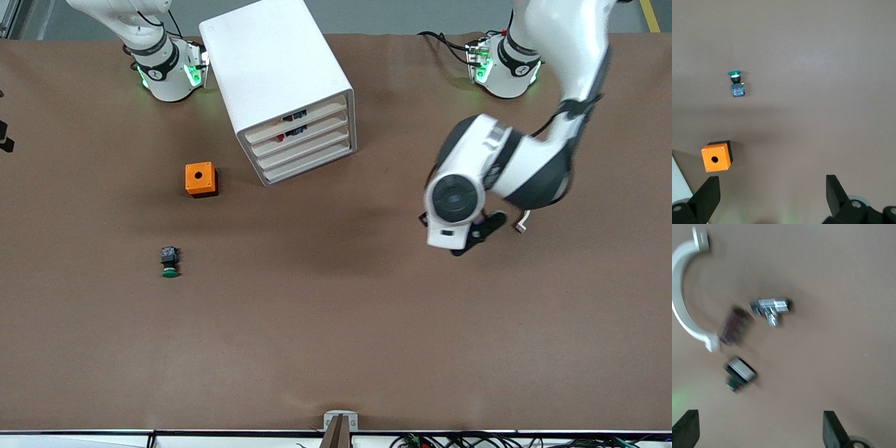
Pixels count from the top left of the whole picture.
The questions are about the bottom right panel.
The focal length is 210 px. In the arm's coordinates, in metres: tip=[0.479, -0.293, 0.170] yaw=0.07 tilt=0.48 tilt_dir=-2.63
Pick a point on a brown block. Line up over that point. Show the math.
Brown block: pixel (734, 325)
Where the gripper would land: (816, 353)
Error right in the picture ≈ -0.129 m
Error up in the picture ≈ 0.039 m
Picture right, in the arm's axes = (cos(yaw), sin(yaw)) = (cos(0.07), sin(0.07)) = (0.998, 0.070)
Picture up, in the arm's axes = (-sin(yaw), cos(yaw)) = (-0.070, 0.998)
Move = error right * picture right + error up * picture up = -0.129 * (0.998, 0.070) + 0.039 * (-0.070, 0.998) = (-0.131, 0.030) m
Goal = tip + move = (0.479, -0.293) + (-0.131, 0.030) = (0.348, -0.263) m
Length of the move = sqrt((-0.131)^2 + 0.030^2) = 0.134 m
Lined up before the move (within 0.02 m)? 0.134 >= 0.02, so no
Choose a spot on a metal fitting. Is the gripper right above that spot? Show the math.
Metal fitting: pixel (771, 307)
Where the gripper would land: (816, 353)
Error right in the picture ≈ -0.063 m
Error up in the picture ≈ 0.068 m
Picture right, in the arm's axes = (cos(yaw), sin(yaw)) = (cos(0.07), sin(0.07)) = (0.998, 0.070)
Picture up, in the arm's axes = (-sin(yaw), cos(yaw)) = (-0.070, 0.998)
Move = error right * picture right + error up * picture up = -0.063 * (0.998, 0.070) + 0.068 * (-0.070, 0.998) = (-0.068, 0.063) m
Goal = tip + move = (0.479, -0.293) + (-0.068, 0.063) = (0.411, -0.230) m
Length of the move = sqrt((-0.068)^2 + 0.063^2) = 0.093 m
Lined up (within 0.02 m)? 0.093 >= 0.02, so no
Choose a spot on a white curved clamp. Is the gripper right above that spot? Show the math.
White curved clamp: pixel (680, 297)
Where the gripper would land: (816, 353)
Error right in the picture ≈ -0.264 m
Error up in the picture ≈ 0.079 m
Picture right, in the arm's axes = (cos(yaw), sin(yaw)) = (cos(0.07), sin(0.07)) = (0.998, 0.070)
Picture up, in the arm's axes = (-sin(yaw), cos(yaw)) = (-0.070, 0.998)
Move = error right * picture right + error up * picture up = -0.264 * (0.998, 0.070) + 0.079 * (-0.070, 0.998) = (-0.269, 0.060) m
Goal = tip + move = (0.479, -0.293) + (-0.269, 0.060) = (0.210, -0.233) m
Length of the move = sqrt((-0.269)^2 + 0.060^2) = 0.276 m
Lined up (within 0.02 m)? 0.276 >= 0.02, so no
